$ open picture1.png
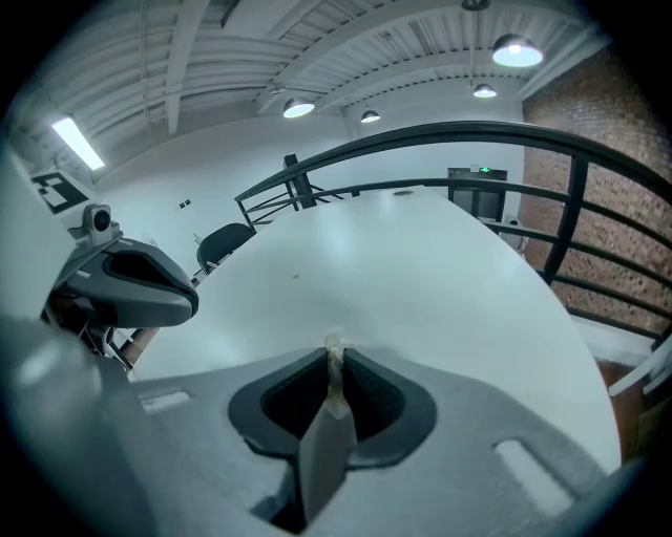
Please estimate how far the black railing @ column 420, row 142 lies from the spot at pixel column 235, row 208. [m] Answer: 3.28
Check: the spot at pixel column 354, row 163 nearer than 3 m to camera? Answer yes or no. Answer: no
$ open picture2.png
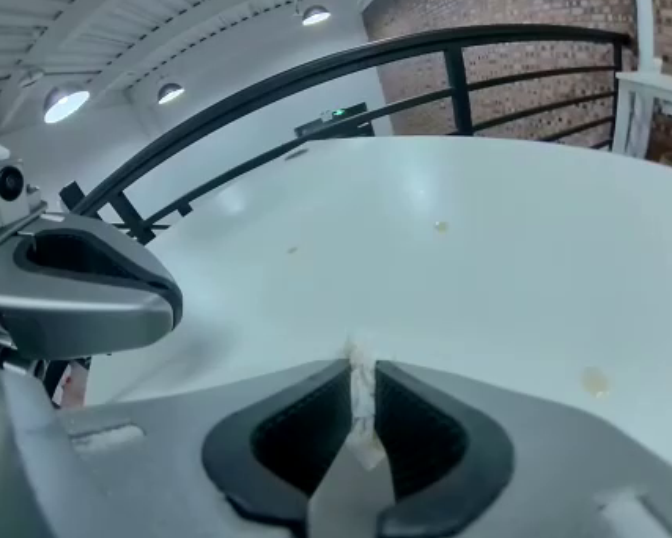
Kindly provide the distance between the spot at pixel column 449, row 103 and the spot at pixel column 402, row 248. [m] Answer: 4.05
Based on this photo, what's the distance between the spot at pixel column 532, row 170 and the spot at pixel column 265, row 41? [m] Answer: 6.00
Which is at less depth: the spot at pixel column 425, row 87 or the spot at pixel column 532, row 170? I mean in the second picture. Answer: spot at pixel column 532, row 170
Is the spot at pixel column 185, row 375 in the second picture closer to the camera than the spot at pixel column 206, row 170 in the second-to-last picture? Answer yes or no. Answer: yes
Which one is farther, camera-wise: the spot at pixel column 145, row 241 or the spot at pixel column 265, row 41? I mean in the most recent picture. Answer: spot at pixel column 265, row 41
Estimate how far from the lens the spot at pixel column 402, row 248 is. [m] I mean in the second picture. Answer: 0.18
